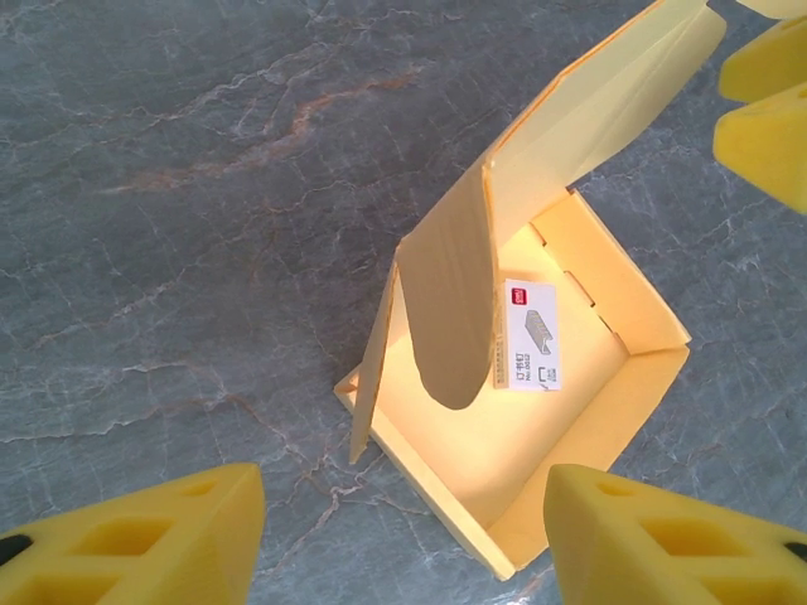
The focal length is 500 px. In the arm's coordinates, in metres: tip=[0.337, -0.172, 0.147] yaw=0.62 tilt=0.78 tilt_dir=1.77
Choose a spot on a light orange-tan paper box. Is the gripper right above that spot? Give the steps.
Light orange-tan paper box: at (477, 446)
Spot straight below the gripper: (293, 455)
Error right in the picture ≈ 0.090 m
Error up in the picture ≈ 0.002 m
Picture right, in the arm's axes = (cos(yaw), sin(yaw)) = (cos(0.62), sin(0.62)) = (0.814, 0.581)
Picture up, in the arm's axes = (-sin(yaw), cos(yaw)) = (-0.581, 0.814)
Move = error right × picture right + error up × picture up = 0.090 × (0.814, 0.581) + 0.002 × (-0.581, 0.814) = (0.072, 0.054) m
Goal = tip + move = (0.337, -0.172) + (0.072, 0.054) = (0.409, -0.118) m
Distance to move = √(0.072² + 0.054²) = 0.090 m
Lined up (within 0.02 m)? 0.090 ≥ 0.02, so no
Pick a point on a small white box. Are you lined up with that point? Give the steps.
Small white box: at (527, 339)
Spot straight below the gripper: (293, 455)
Error right in the picture ≈ 0.112 m
Error up in the picture ≈ 0.053 m
Picture right, in the arm's axes = (cos(yaw), sin(yaw)) = (cos(0.62), sin(0.62)) = (0.814, 0.581)
Picture up, in the arm's axes = (-sin(yaw), cos(yaw)) = (-0.581, 0.814)
Move = error right × picture right + error up × picture up = 0.112 × (0.814, 0.581) + 0.053 × (-0.581, 0.814) = (0.060, 0.108) m
Goal = tip + move = (0.337, -0.172) + (0.060, 0.108) = (0.397, -0.064) m
Distance to move = √(0.060² + 0.108²) = 0.124 m
Lined up (within 0.02 m)? 0.124 ≥ 0.02, so no
